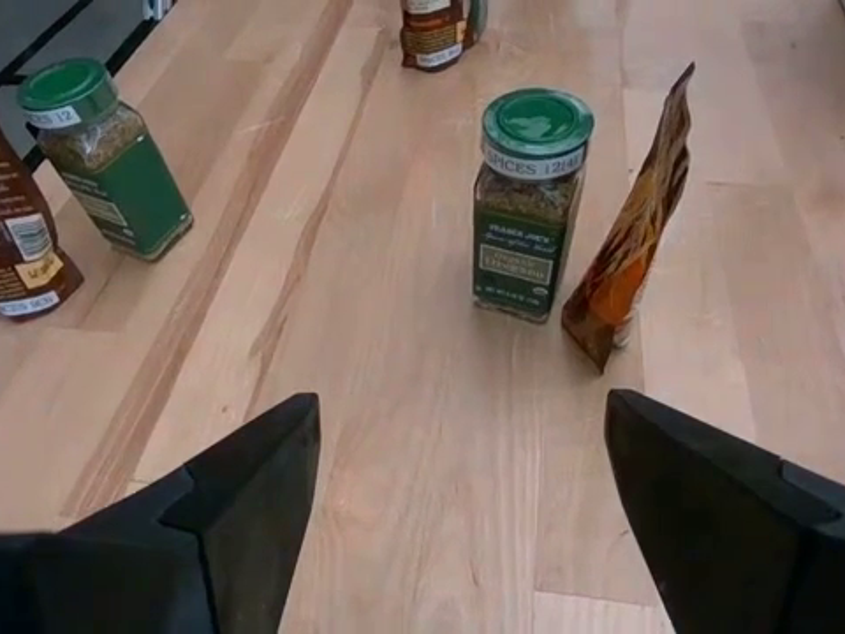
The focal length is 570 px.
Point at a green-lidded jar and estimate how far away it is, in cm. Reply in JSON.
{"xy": [532, 201], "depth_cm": 23.4}
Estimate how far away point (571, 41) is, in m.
0.45
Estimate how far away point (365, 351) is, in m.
0.30
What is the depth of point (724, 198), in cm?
33.9
